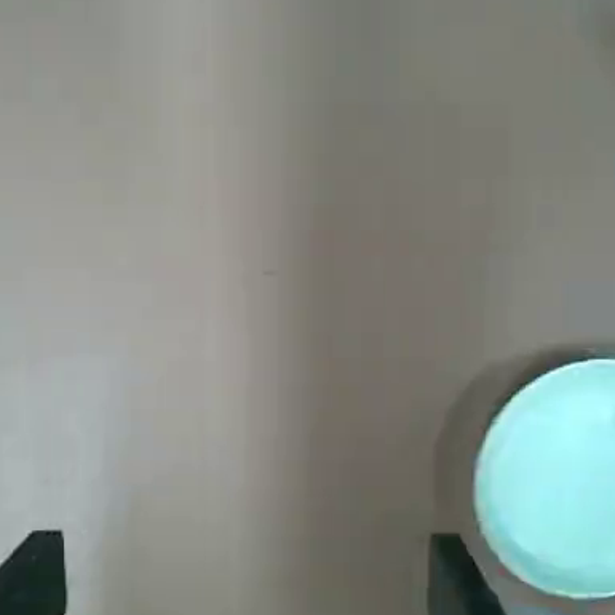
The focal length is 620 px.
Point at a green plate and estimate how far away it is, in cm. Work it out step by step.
Pixel: (591, 476)
Edge pixels: (594, 358), (594, 598)
Size in pixels = 598 - 358 = 240 px
Actual size: about 20.0 cm
Depth = focal length * actual size / size in pixels = 620 * 20.0 / 240 = 51.7 cm
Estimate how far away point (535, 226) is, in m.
0.493
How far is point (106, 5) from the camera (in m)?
0.462
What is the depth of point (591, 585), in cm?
51.0
